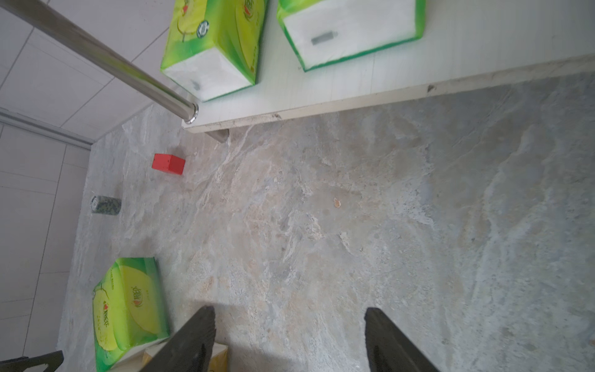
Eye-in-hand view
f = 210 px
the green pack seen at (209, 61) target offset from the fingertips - Left: 8.4 cm, up: 10.8 cm and forward: 18.9 cm
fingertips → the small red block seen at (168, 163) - 38.5 cm
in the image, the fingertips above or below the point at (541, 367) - Above
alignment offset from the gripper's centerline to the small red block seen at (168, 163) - Left: 22.7 cm and down: 3.4 cm
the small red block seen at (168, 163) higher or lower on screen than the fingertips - Higher
